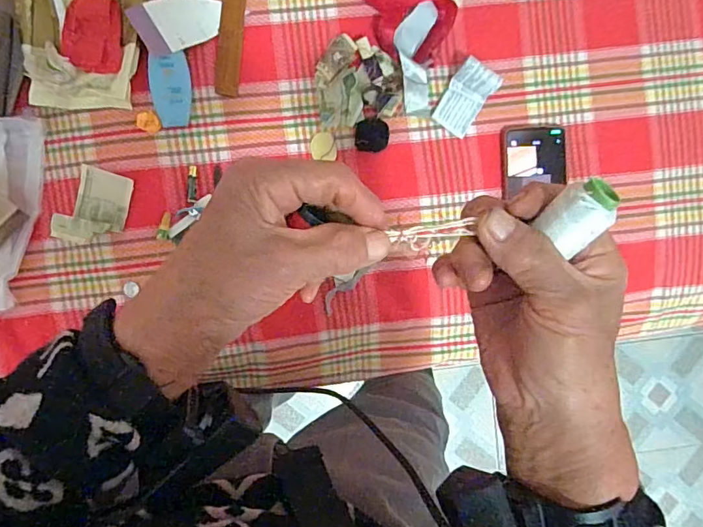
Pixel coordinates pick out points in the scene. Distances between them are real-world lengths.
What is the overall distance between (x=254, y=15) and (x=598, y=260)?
0.483 metres

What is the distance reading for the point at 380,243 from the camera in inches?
10.11

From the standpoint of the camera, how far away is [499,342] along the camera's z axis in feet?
0.937

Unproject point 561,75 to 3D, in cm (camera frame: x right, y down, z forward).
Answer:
(25.7, -23.1, 62.3)

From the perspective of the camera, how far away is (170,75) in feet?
1.774

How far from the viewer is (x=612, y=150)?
635 millimetres

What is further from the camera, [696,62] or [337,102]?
[696,62]

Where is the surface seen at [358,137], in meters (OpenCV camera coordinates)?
(0.006, -0.148, 0.575)

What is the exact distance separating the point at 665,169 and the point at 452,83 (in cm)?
29.2

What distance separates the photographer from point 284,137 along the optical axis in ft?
1.901

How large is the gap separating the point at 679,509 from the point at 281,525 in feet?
5.105

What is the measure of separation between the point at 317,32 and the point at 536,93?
0.913 feet

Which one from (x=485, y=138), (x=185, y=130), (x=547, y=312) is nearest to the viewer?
(x=547, y=312)

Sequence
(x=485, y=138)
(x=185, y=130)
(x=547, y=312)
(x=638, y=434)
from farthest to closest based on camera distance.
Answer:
(x=638, y=434) > (x=485, y=138) > (x=185, y=130) > (x=547, y=312)

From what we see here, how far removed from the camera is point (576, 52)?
61.9 cm

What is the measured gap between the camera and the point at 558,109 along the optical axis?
0.625 meters

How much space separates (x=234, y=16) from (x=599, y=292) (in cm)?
50.2

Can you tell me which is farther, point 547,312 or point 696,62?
point 696,62

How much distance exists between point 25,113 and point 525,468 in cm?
59.9

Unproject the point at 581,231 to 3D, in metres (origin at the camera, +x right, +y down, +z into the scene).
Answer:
(0.116, -0.016, 0.257)

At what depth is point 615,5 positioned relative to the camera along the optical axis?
24.92 inches

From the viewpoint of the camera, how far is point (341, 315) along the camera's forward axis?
1.984ft
